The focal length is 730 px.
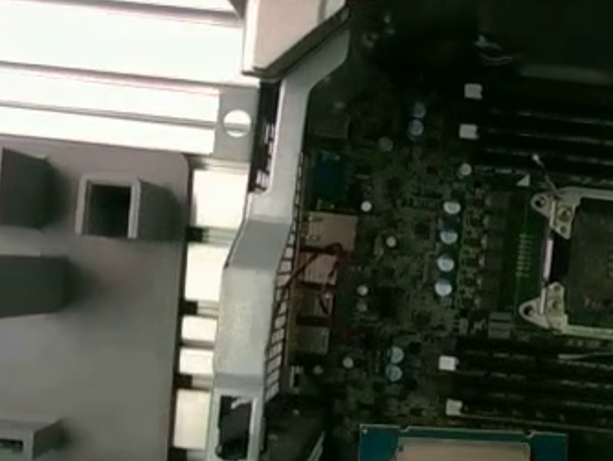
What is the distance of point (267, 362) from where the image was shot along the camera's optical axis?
23.1 cm

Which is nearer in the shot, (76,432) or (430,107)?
(430,107)

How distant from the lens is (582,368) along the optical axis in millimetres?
352

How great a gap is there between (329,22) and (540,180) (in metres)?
0.17

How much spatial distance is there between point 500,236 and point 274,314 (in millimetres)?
168

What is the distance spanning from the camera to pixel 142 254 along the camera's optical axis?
1.330ft

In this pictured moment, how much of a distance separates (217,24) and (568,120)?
0.643 ft

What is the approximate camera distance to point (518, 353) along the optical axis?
14.06 inches

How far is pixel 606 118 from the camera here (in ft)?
1.17

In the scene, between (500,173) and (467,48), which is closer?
(467,48)

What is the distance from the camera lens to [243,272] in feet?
0.75

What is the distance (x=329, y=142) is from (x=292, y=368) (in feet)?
0.37

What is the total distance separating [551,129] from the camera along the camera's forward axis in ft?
1.18

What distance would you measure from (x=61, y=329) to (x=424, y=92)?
23.0 centimetres

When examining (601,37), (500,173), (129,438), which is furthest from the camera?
(129,438)

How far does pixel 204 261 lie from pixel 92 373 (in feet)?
0.27

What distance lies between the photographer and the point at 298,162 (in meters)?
0.24

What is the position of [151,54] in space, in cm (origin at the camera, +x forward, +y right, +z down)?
(41.6, -8.3, -9.6)

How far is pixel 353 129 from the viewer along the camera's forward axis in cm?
37.8

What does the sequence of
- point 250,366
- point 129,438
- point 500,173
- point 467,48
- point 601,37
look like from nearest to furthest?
point 250,366, point 601,37, point 467,48, point 500,173, point 129,438

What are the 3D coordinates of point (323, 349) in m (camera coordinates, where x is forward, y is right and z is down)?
(0.360, 0.009, 0.059)

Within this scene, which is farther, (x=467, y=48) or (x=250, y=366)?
(x=467, y=48)

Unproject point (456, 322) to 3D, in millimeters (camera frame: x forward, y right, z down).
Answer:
(364, 76, 47)
